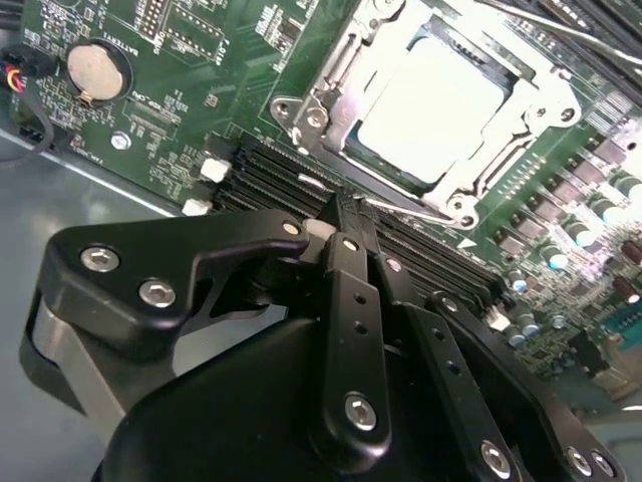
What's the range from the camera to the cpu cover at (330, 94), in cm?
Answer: I'd say 14.6 centimeters.
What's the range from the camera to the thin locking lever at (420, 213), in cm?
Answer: I'd say 17.5 centimeters.
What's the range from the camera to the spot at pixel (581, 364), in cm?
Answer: I'd say 20.5 centimeters.
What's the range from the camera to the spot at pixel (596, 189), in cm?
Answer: I'd say 16.7 centimeters.
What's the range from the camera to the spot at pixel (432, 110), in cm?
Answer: I'd say 14.5 centimeters.
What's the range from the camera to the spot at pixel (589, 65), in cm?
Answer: I'd say 14.1 centimeters.
